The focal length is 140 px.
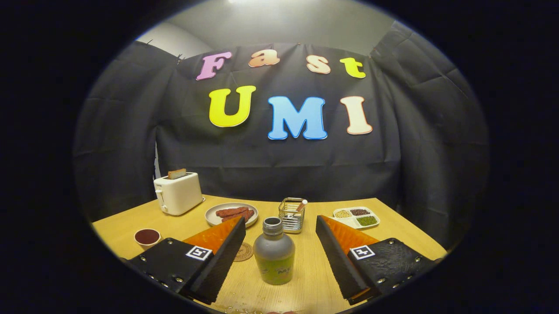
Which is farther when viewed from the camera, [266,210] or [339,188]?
[339,188]

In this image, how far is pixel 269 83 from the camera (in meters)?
0.755

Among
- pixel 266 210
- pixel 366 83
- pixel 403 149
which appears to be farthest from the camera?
pixel 366 83

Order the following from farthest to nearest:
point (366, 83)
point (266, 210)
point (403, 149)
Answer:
point (366, 83)
point (403, 149)
point (266, 210)

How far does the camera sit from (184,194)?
1.569ft

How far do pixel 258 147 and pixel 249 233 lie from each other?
1.722 feet

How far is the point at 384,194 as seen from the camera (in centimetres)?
67.8

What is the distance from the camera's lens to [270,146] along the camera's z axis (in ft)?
2.506

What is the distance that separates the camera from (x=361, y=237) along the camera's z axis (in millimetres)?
88

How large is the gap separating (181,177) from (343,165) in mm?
789

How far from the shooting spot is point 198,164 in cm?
78.8

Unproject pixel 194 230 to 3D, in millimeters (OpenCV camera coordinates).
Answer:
(-280, 248, 343)

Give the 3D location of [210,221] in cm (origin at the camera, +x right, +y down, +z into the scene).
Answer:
(-23.8, 22.3, 39.0)

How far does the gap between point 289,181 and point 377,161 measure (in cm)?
51.5

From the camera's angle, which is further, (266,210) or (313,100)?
(313,100)

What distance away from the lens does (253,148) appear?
76.8cm

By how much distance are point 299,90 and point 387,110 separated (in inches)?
22.90

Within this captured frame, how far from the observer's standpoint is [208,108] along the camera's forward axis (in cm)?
77.7

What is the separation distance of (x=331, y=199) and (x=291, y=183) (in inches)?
9.96

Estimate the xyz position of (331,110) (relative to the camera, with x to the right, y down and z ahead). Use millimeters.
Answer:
(278, -348, 742)

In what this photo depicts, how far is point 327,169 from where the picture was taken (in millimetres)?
743

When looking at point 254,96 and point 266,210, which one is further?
point 254,96

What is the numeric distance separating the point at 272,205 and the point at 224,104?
727 mm
